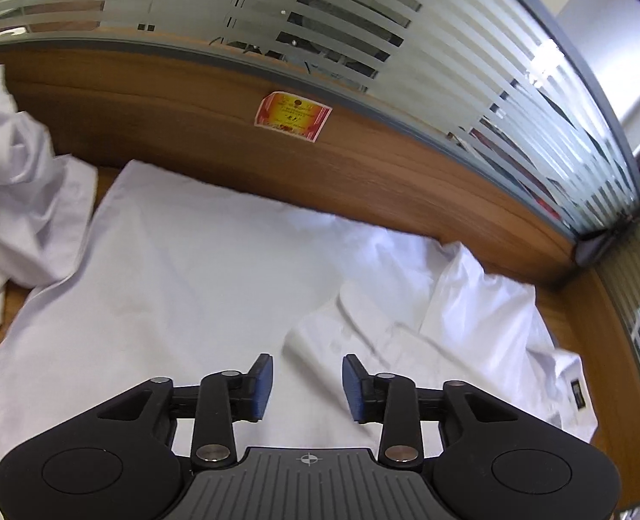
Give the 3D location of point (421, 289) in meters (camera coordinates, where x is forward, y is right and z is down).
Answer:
(0.353, 0.115, 0.032)

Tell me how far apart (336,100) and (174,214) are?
17.9 centimetres

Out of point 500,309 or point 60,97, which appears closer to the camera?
point 60,97

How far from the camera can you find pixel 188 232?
0.258 metres

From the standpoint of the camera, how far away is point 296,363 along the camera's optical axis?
0.756 ft

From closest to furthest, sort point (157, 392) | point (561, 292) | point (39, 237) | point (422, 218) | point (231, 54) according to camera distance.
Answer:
point (157, 392) → point (39, 237) → point (231, 54) → point (422, 218) → point (561, 292)

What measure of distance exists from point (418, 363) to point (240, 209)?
21.9 cm

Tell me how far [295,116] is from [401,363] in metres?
0.241

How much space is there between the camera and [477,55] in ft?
0.827

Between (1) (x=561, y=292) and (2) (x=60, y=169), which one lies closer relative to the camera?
(2) (x=60, y=169)

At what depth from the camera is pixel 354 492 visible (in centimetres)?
4.8

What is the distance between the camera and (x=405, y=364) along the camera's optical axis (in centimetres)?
26.3

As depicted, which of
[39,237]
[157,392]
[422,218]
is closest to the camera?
[157,392]

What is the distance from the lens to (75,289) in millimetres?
181

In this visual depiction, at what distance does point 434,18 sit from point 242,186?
0.856 feet

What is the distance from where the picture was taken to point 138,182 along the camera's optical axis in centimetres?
26.0

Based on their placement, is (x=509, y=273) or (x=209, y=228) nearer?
(x=209, y=228)

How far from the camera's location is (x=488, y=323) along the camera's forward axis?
37.0cm

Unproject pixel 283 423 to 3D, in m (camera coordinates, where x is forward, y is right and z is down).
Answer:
(0.197, -0.024, 0.110)

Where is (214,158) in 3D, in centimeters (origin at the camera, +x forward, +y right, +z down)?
(30.1, -10.4, -10.3)

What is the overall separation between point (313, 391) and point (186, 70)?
284mm

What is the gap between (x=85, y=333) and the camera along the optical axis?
0.556ft

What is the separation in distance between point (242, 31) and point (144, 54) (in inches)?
3.44
